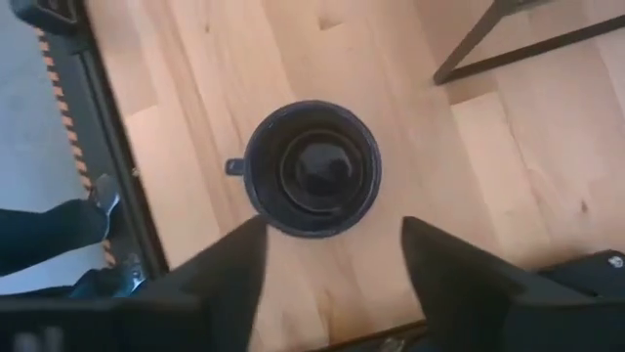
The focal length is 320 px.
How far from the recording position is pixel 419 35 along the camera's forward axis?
30.3 cm

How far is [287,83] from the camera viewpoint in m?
0.318

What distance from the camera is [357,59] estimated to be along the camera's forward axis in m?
0.310

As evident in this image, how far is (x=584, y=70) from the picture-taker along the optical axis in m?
0.290

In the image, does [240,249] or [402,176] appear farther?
[402,176]

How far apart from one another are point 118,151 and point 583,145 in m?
0.457

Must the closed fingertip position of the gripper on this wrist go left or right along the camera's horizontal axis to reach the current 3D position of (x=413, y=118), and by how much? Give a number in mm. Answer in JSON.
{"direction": "right", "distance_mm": 87}

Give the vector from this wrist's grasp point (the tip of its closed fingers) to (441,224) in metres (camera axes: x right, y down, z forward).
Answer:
(0.114, 0.028, 0.196)

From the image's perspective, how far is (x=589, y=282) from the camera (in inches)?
10.51

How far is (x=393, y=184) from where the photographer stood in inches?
12.19

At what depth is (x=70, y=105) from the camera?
13.01 inches

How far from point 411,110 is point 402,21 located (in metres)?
0.087

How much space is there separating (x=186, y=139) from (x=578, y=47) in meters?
0.388

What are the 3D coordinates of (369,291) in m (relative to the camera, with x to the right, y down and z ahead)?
(0.057, 0.115, 0.315)

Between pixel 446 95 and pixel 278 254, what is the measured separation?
22.7cm

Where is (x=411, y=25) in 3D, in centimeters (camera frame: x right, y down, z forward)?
(9.5, -14.5, 30.4)

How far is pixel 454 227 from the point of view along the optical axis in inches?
12.00

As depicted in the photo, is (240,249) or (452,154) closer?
(240,249)

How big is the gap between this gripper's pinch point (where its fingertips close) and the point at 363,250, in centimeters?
21.6

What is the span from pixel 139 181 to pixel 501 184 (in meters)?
0.366

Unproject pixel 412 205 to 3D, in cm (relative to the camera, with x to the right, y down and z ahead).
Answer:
(9.7, 2.8, 30.8)

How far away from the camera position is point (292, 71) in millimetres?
317

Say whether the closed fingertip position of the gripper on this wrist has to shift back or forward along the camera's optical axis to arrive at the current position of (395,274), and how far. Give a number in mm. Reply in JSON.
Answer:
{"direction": "forward", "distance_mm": 203}

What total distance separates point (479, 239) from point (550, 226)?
65 mm
